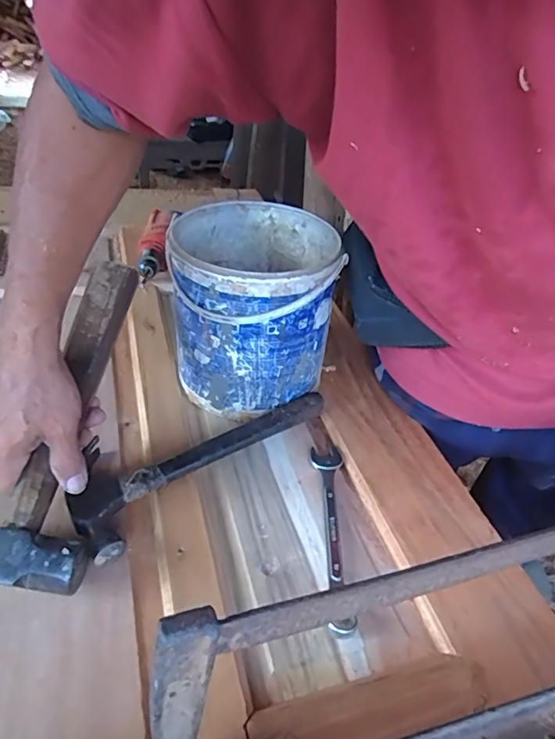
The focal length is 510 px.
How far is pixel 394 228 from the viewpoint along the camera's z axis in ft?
1.01

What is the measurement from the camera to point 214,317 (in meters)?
0.48

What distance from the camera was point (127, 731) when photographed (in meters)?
0.33

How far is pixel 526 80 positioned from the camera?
0.21 metres

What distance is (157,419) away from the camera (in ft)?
1.78

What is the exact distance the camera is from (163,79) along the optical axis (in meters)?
0.28

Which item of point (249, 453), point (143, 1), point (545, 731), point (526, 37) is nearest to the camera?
point (526, 37)

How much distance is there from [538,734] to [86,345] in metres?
0.46

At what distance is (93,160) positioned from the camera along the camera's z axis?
1.239 ft

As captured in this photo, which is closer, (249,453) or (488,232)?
(488,232)

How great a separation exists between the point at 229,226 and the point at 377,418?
0.29 meters

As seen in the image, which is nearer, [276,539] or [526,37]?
[526,37]

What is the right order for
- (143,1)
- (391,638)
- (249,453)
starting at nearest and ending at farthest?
(143,1)
(391,638)
(249,453)

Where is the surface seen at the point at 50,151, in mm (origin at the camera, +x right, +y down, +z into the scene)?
(-162, -156, 361)

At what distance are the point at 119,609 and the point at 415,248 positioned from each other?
0.34 m

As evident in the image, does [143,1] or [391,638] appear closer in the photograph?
[143,1]

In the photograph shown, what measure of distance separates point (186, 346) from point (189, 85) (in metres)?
0.30

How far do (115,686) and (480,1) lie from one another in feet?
1.44

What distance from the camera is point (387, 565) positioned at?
462 millimetres

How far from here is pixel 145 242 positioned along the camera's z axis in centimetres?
77.4

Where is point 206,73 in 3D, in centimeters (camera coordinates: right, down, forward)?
(-3.7, -15.6, 26.7)

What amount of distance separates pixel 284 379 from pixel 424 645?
274 mm

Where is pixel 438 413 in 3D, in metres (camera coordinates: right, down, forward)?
(0.186, 0.051, 0.582)
